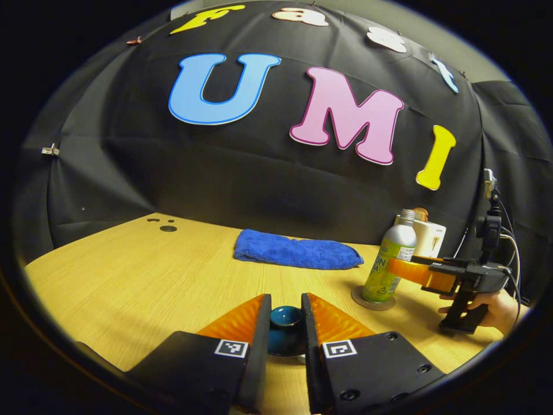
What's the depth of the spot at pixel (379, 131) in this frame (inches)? 18.6 in
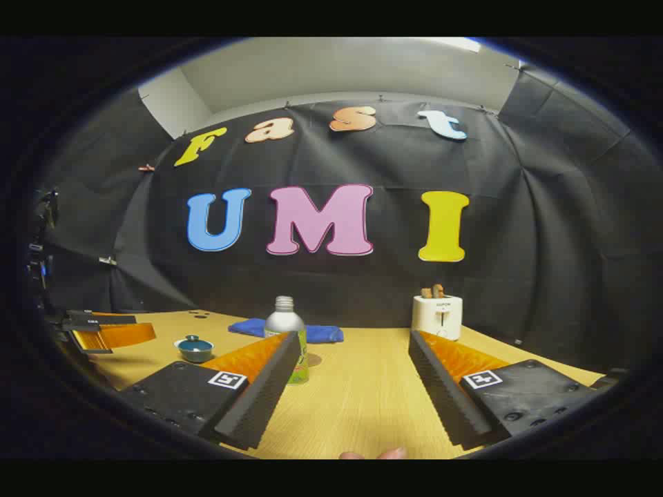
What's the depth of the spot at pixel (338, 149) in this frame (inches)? 29.7 in
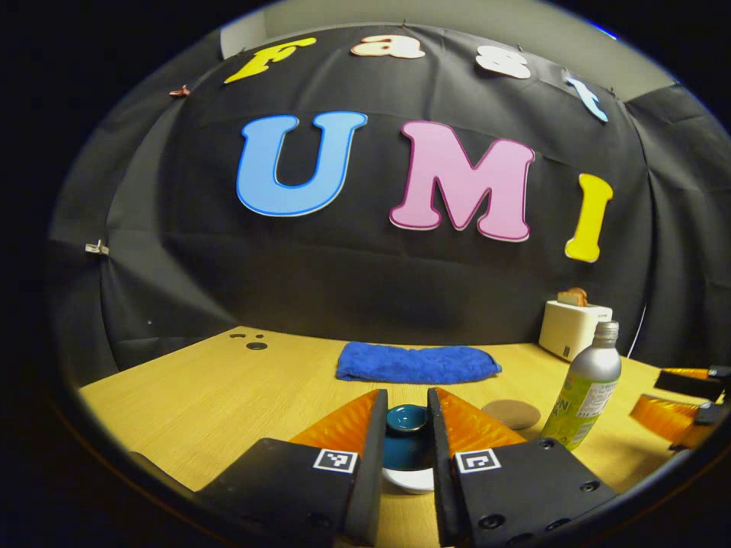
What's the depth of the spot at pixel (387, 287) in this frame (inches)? 22.4 in
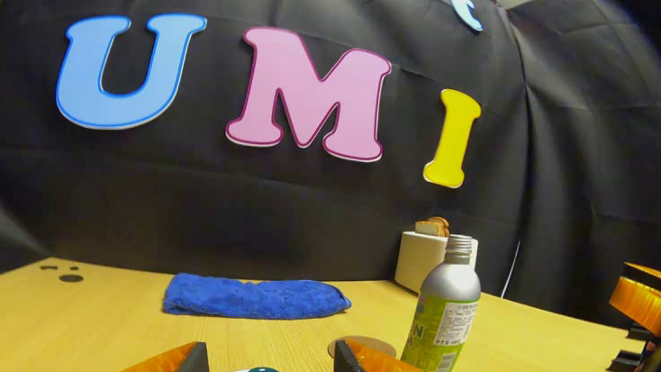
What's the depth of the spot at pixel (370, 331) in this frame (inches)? 15.5 in
